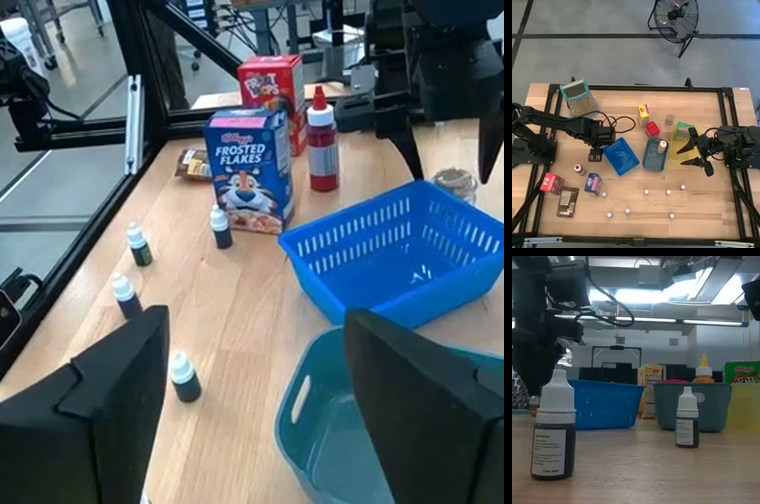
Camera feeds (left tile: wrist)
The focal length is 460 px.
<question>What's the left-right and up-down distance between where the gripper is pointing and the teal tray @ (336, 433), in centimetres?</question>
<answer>7 cm right, 16 cm down</answer>
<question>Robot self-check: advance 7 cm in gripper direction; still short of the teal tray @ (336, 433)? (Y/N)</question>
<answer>Y</answer>
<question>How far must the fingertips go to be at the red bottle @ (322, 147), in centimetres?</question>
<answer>42 cm</answer>
